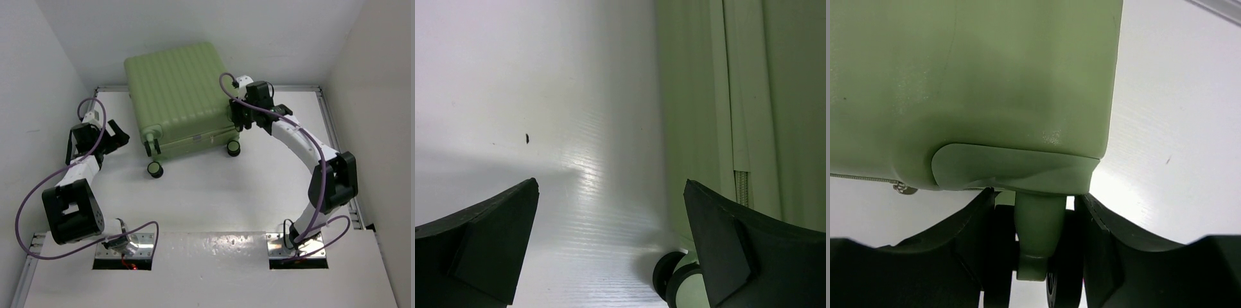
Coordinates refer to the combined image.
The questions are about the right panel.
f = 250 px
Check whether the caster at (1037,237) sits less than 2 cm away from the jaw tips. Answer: no
